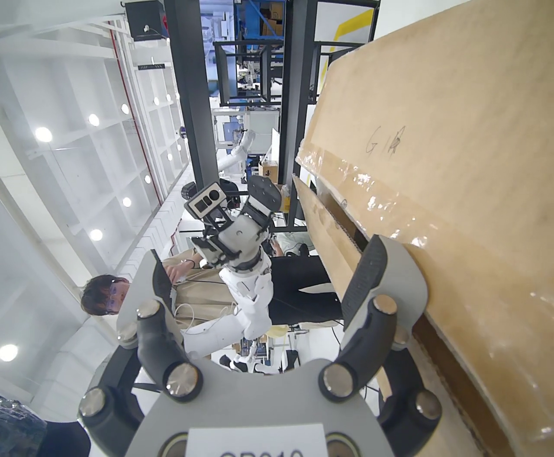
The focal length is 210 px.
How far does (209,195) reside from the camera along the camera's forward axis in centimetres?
35.0

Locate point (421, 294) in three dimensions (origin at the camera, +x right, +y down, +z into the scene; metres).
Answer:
(0.060, 0.023, 0.080)

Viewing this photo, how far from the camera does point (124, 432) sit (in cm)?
6.0

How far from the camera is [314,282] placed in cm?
95.4

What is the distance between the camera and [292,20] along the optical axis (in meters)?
0.682

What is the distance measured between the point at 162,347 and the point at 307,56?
69.7 centimetres

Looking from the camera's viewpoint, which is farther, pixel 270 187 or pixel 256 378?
pixel 270 187

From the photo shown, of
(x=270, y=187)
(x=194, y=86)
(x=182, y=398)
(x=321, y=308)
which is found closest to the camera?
(x=182, y=398)

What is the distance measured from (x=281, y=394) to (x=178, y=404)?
2.9 centimetres

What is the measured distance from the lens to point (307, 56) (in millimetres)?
525

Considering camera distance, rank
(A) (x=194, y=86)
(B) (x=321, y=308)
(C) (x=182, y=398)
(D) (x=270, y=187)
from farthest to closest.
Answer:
(B) (x=321, y=308) → (A) (x=194, y=86) → (D) (x=270, y=187) → (C) (x=182, y=398)

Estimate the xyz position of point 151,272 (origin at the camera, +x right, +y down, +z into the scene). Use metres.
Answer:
(-0.053, 0.018, 0.098)

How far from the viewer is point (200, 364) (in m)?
0.067

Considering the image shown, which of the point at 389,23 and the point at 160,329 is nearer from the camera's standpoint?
the point at 160,329

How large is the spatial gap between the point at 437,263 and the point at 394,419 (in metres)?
0.060

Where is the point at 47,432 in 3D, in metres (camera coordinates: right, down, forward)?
(-0.377, 0.338, 0.332)

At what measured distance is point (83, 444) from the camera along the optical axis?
363 millimetres

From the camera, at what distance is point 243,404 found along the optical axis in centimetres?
5.9

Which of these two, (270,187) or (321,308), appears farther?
(321,308)

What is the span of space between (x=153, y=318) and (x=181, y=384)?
2.7 cm

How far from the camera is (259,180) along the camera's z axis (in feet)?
0.917

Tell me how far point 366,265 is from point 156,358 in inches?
3.41

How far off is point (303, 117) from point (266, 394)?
69.0cm
